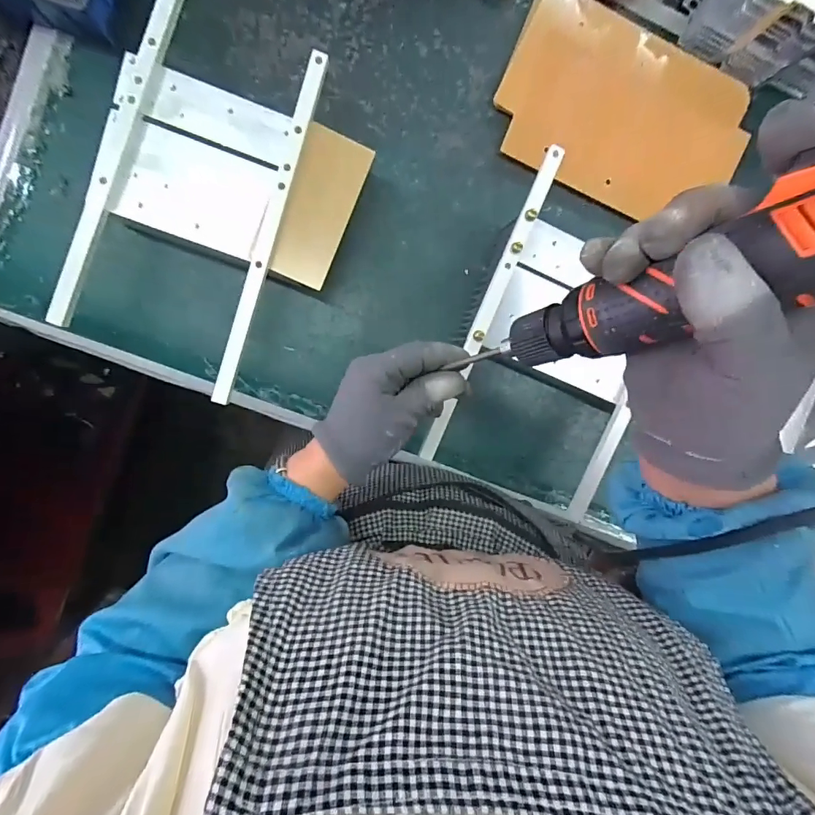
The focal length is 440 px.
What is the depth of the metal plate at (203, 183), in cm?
35.9
